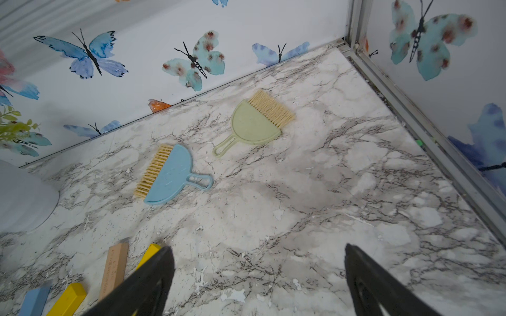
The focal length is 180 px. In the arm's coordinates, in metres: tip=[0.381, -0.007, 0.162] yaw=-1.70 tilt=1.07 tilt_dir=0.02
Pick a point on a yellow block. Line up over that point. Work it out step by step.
Yellow block: pixel (66, 306)
Spot straight below the gripper: (287, 272)
Gap right in the picture ~ -0.330 m
Gap up in the picture ~ -0.040 m
Picture right, in the arm's axes = (cos(yaw), sin(yaw)) = (cos(-1.70), sin(-1.70)) = (-0.129, -0.992)
Picture up, in the arm's axes = (-sin(yaw), cos(yaw)) = (0.992, -0.129)
Move = gap right * picture right + gap up * picture up = -0.330 * (-0.129, -0.992) + (-0.040) * (0.992, -0.129) = (0.003, 0.333) m
New position = tip + move = (0.381, -0.007) + (0.003, 0.333) = (0.384, 0.326) m
Distance to move = sqrt(0.003**2 + 0.333**2) = 0.333 m
Lined up already (within 0.02 m)? 0.333 >= 0.02, so no
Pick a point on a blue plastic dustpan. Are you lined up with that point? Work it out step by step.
Blue plastic dustpan: pixel (174, 174)
Spot straight below the gripper: (287, 272)
Gap right in the picture ~ -0.199 m
Gap up in the picture ~ 0.149 m
Picture right, in the arm's axes = (cos(yaw), sin(yaw)) = (cos(-1.70), sin(-1.70)) = (-0.129, -0.992)
Picture up, in the arm's axes = (-sin(yaw), cos(yaw)) = (0.992, -0.129)
Move = gap right * picture right + gap up * picture up = -0.199 * (-0.129, -0.992) + 0.149 * (0.992, -0.129) = (0.173, 0.178) m
New position = tip + move = (0.381, -0.007) + (0.173, 0.178) = (0.554, 0.171) m
Distance to move = sqrt(0.173**2 + 0.178**2) = 0.248 m
Lined up (within 0.02 m)? 0.248 >= 0.02, so no
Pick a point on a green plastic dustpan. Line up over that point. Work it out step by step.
Green plastic dustpan: pixel (253, 131)
Spot straight below the gripper: (287, 272)
Gap right in the picture ~ -0.041 m
Gap up in the picture ~ 0.213 m
Picture right, in the arm's axes = (cos(yaw), sin(yaw)) = (cos(-1.70), sin(-1.70)) = (-0.129, -0.992)
Picture up, in the arm's axes = (-sin(yaw), cos(yaw)) = (0.992, -0.129)
Move = gap right * picture right + gap up * picture up = -0.041 * (-0.129, -0.992) + 0.213 * (0.992, -0.129) = (0.217, 0.013) m
New position = tip + move = (0.381, -0.007) + (0.217, 0.013) = (0.598, 0.006) m
Distance to move = sqrt(0.217**2 + 0.013**2) = 0.217 m
Lined up already (within 0.02 m)? 0.217 >= 0.02, so no
